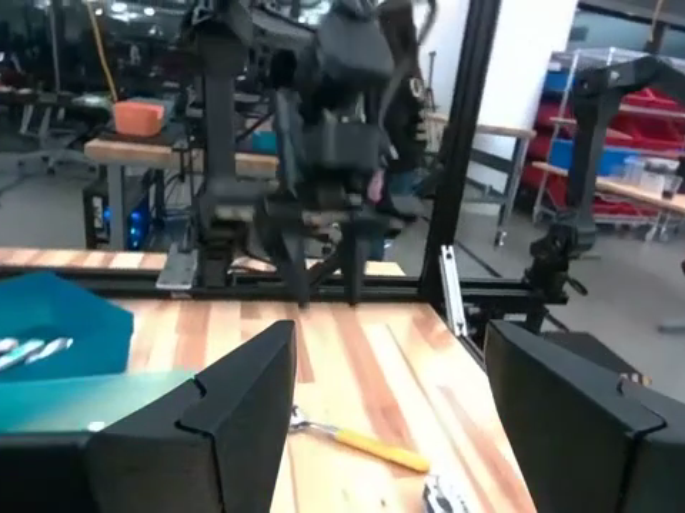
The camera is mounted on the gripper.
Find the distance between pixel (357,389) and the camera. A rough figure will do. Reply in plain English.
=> From where the picture was taken, pixel (357,389) is about 54cm away.
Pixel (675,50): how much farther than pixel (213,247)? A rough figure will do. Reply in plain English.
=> Behind pixel (213,247), at a greater camera distance, sits pixel (675,50), by 385cm.
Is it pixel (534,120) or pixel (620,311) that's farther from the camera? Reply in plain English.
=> Checking pixel (534,120) against pixel (620,311), the farther from the camera turns out to be pixel (534,120).
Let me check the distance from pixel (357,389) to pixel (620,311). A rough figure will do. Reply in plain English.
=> The Euclidean distance from pixel (357,389) to pixel (620,311) measures 312cm.
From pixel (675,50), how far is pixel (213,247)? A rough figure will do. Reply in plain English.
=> Taking depth into account, pixel (675,50) and pixel (213,247) are 560cm apart.
